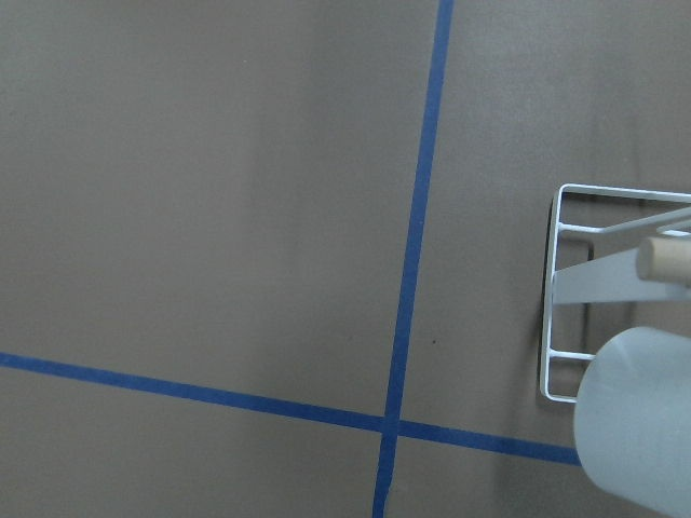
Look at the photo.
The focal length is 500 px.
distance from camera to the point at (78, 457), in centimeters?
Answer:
~34.8 centimeters
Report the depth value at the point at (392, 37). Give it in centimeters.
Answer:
~34.9 centimeters
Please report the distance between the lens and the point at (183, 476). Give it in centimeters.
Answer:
~33.5 centimeters
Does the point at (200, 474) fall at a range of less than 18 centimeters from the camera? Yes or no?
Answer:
no
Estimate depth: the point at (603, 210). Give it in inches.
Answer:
~12.3 inches
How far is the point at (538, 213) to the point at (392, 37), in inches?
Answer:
~6.2 inches
